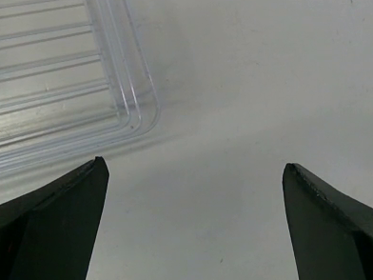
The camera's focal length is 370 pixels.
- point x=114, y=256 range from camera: 39 centimeters.
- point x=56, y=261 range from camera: 11 centimeters.
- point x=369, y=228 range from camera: 8 centimeters.
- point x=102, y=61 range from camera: 39 centimeters.
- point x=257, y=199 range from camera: 44 centimeters.
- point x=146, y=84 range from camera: 40 centimeters.
